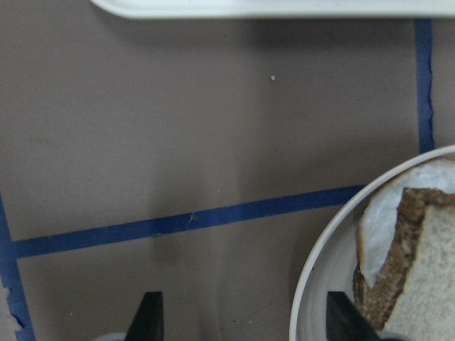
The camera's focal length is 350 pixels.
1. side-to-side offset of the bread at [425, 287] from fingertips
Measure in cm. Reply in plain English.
Lining my fingers up with the bread at [425, 287] takes a sideways move of 8.2 centimetres right.
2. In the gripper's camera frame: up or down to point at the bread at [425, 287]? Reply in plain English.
In the camera picture, the vertical way to aim at the bread at [425, 287] is up.
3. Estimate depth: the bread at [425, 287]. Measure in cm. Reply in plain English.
The camera is separated from the bread at [425, 287] by 15.6 centimetres.
